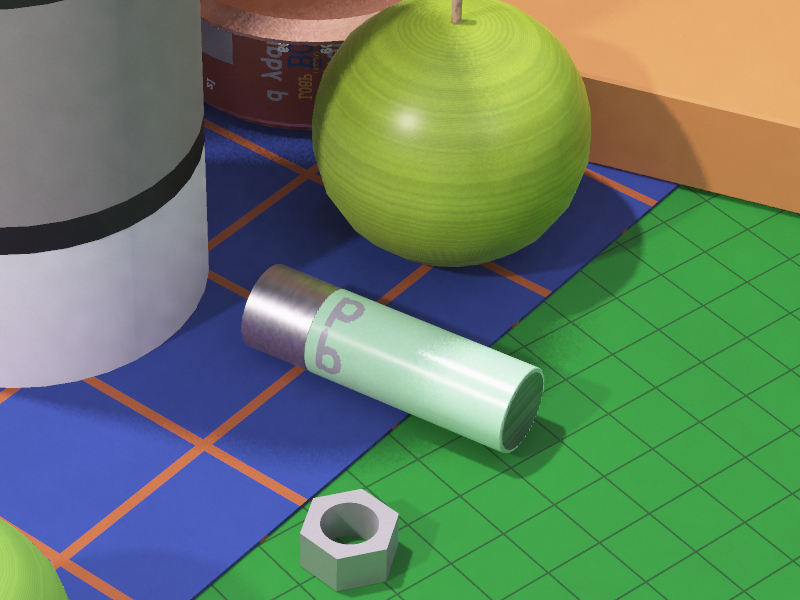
1. How far is the nut at (349, 521) from where the picture was taken? Measure in centimetres. Tell me briefly.
It's roughly 56.1 cm from the lens.
2. which is nearer, the battery at (393, 357) or the point at (757, 15)
Tell me briefly.
That's the battery at (393, 357).
3. If you measured straight from the battery at (393, 357) to the nut at (349, 521) with a ruler, what would you get? Measure in centimetres. Tell me briefly.
About 4.2 cm, straight-line.
4. need distance the point at (369, 394) to the point at (757, 15)
Measure in centimetres. Tell me briefly.
My estimate is 16.4 cm.
5. Roughly how far is the point at (31, 42) from the point at (365, 504) in the actual scene? Measure in centimetres. Tell me briefly.
approx 12.3 cm
6. How far is it from the point at (326, 314) over to the point at (116, 125)? Measure in centimetres. Tell me briefly.
6.8 cm or so.
7. i need the depth for the point at (326, 314)
Measure in centimetres. Tell me briefly.
It's about 58.9 cm away.
